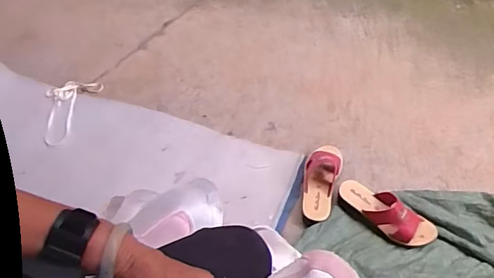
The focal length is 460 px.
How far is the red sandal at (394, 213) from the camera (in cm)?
103.7
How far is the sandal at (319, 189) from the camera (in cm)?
108.7
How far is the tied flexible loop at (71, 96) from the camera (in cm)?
122.8
